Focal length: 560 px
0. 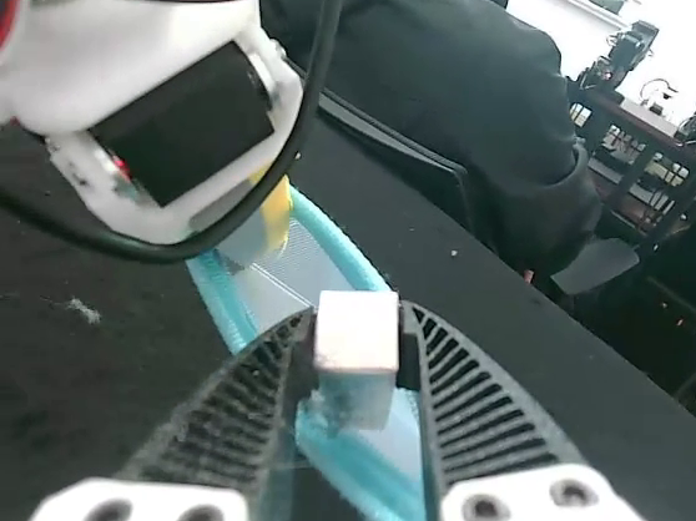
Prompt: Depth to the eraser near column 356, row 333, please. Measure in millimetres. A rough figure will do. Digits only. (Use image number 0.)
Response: 122

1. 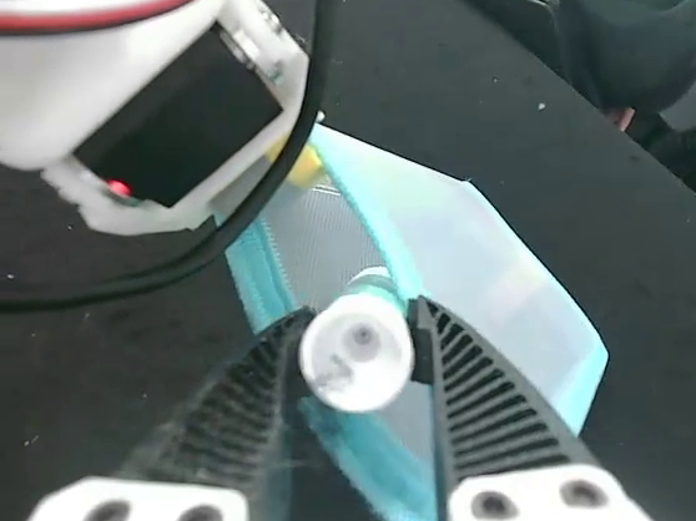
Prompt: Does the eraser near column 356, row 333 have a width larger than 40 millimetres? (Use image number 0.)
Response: no

